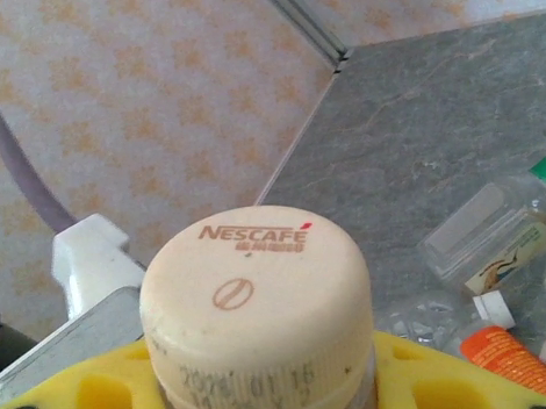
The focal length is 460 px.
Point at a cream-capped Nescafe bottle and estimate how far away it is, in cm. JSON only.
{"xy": [253, 293], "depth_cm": 6.2}
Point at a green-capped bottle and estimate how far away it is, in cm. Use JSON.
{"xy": [509, 230], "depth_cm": 35.5}
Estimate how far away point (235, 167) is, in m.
0.826
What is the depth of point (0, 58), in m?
0.619
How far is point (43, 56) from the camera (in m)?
0.645
